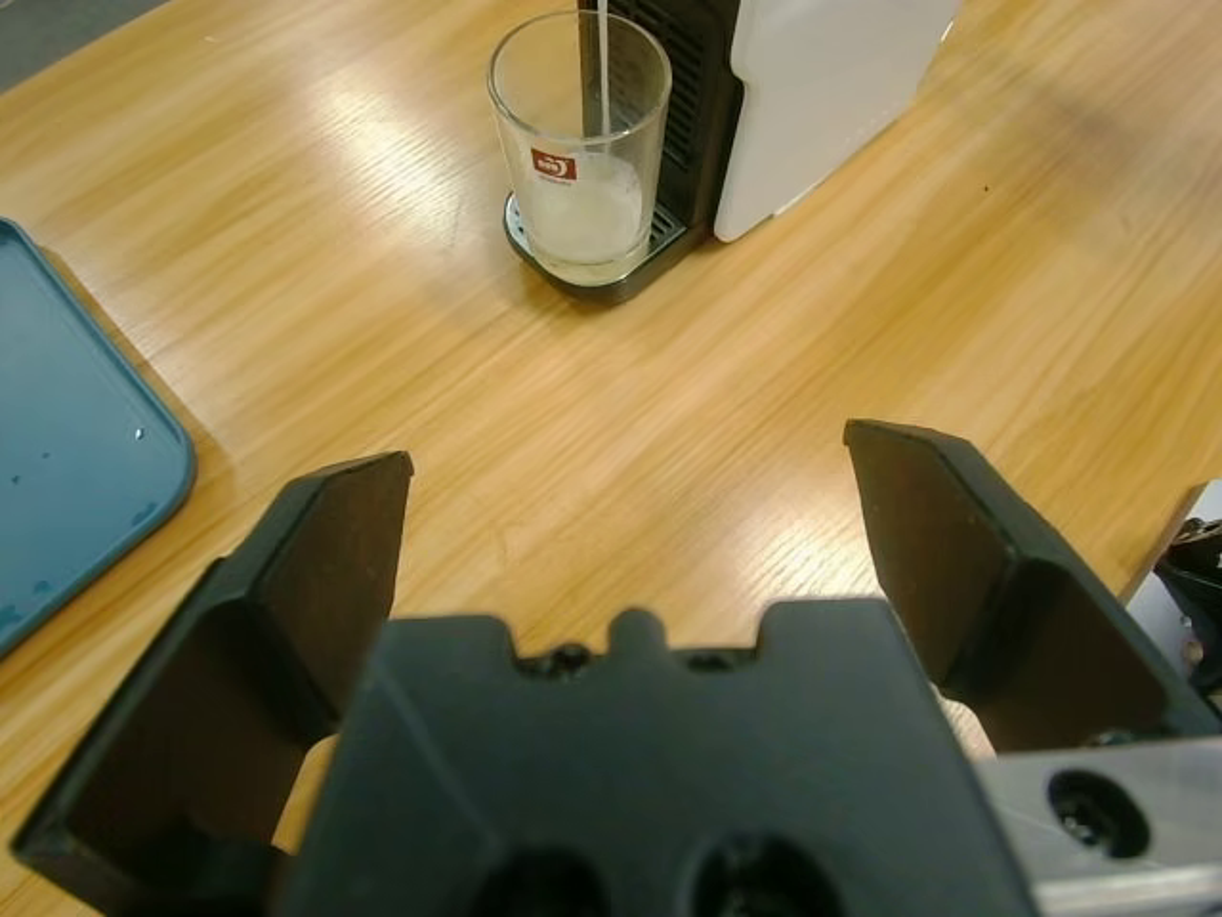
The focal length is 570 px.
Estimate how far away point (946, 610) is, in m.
0.086
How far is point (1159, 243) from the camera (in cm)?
34.7
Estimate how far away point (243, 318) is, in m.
0.303
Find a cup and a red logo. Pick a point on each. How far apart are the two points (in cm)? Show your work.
Cup: at (579, 205), depth ≈ 24.5 cm
Red logo: at (558, 167), depth ≈ 22.6 cm
Difference in the image plane ≈ 0.9 cm
Depth difference = 24.5 − 22.6 = 1.9 cm
Distance = √(difference in the image plane² + depth difference²) = √(0.9² + 1.9²) = 2.1 cm
